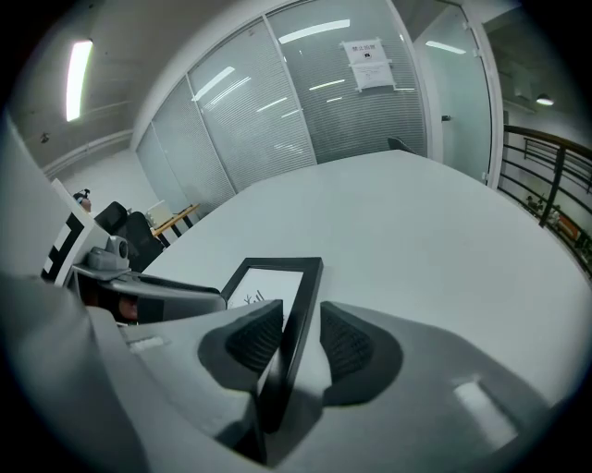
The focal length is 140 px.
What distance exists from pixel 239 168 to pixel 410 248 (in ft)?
5.969

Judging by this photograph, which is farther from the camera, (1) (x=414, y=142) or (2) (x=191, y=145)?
(2) (x=191, y=145)

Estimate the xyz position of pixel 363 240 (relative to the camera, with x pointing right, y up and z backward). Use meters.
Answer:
(0.094, -0.011, -0.192)

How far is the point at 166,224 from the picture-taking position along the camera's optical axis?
1.362 meters

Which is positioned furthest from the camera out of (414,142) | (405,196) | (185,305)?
(414,142)

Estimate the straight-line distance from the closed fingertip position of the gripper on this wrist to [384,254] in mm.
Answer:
128

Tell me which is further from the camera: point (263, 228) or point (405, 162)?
point (405, 162)

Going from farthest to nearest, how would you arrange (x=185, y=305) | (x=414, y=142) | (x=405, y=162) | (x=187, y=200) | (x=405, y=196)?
1. (x=187, y=200)
2. (x=414, y=142)
3. (x=405, y=162)
4. (x=405, y=196)
5. (x=185, y=305)

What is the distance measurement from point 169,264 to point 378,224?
1.848 ft

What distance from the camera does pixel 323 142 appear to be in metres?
1.179

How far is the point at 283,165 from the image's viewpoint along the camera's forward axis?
141.2cm

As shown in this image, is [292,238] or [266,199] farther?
[266,199]

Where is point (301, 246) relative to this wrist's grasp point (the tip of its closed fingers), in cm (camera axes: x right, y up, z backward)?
(1.2, 3.1, -12.1)

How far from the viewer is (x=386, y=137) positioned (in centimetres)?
99.9

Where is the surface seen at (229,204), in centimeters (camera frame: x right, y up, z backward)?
(-35.4, 14.7, -68.3)

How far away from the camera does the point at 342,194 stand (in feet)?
1.132

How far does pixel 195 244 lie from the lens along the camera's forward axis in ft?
1.295

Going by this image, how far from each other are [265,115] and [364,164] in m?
1.222

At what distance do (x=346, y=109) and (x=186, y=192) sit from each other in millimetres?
2579

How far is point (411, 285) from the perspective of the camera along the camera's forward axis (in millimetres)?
114

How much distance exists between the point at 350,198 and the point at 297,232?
157 mm

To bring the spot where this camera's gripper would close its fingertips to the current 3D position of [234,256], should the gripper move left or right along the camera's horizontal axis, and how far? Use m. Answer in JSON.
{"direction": "left", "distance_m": 0.120}

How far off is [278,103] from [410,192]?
144.3cm

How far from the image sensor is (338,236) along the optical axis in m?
0.218

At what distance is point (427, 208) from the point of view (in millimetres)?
193

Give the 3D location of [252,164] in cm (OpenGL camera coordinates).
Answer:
(-51.4, 78.1, -147.6)
